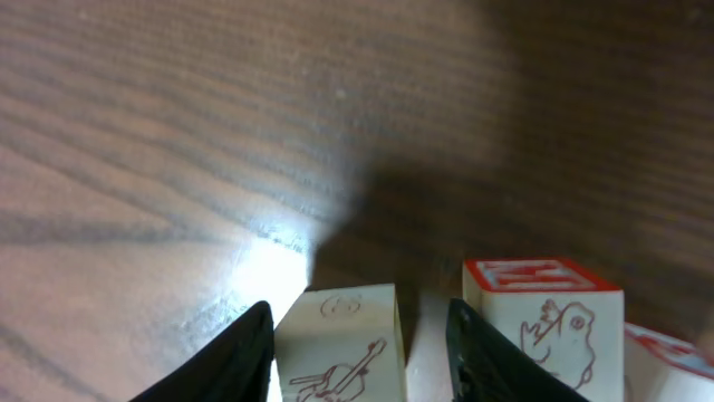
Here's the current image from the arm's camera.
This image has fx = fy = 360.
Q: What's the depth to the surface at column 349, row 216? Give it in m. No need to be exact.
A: 0.11 meters
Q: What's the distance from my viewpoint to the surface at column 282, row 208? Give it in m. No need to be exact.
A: 0.12 meters
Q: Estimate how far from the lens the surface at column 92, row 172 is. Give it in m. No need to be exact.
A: 0.12 meters
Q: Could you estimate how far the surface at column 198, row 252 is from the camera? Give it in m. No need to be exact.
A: 0.12 meters
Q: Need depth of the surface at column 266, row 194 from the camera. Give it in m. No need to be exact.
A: 0.12 meters
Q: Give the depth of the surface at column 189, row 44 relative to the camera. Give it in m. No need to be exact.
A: 0.12 meters
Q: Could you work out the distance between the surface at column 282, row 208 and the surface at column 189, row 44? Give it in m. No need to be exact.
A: 0.06 meters
